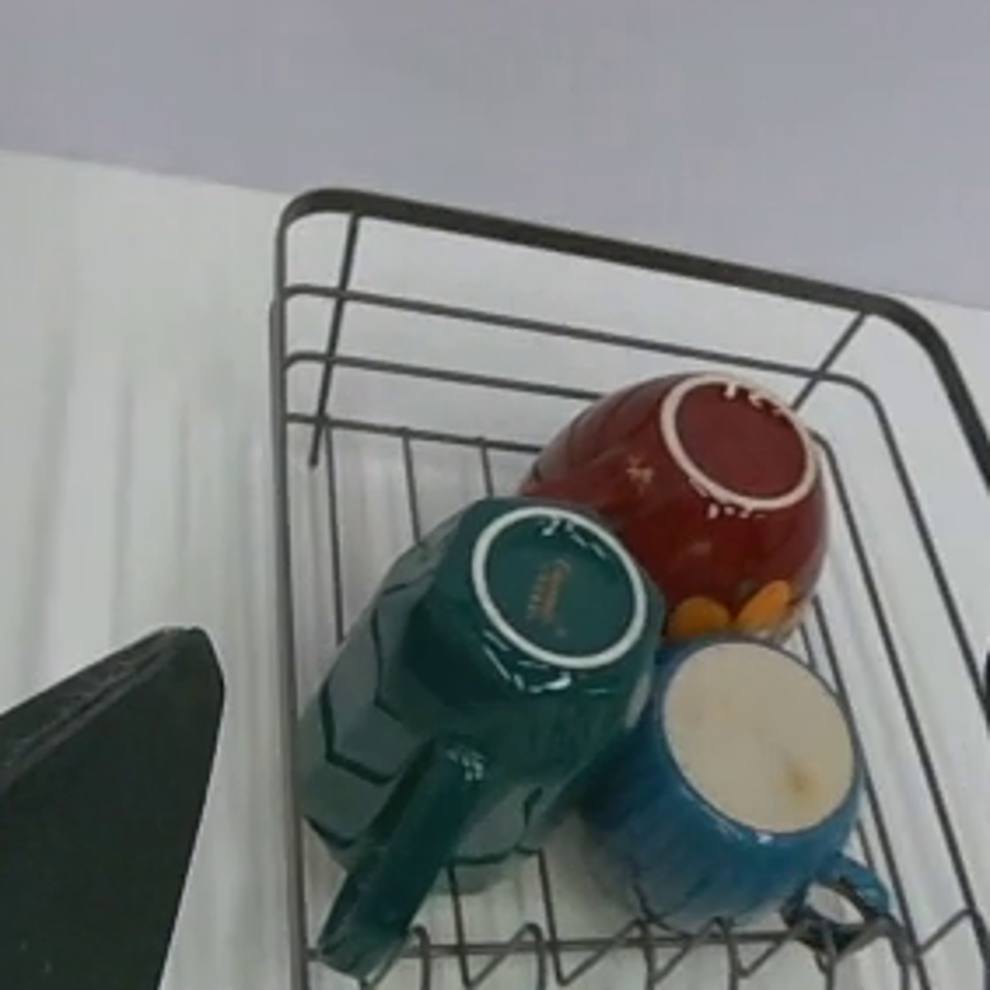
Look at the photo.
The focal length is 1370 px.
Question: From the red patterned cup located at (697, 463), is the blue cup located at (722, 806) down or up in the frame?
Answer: down

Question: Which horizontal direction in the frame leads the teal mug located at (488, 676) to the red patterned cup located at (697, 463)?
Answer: right

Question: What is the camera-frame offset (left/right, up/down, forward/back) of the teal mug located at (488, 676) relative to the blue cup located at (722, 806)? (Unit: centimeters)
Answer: 6.2 cm to the left; 4.4 cm up; 5.5 cm back

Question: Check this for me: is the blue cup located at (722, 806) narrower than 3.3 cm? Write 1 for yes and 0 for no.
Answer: 0

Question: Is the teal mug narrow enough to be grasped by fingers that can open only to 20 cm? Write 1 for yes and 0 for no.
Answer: 1

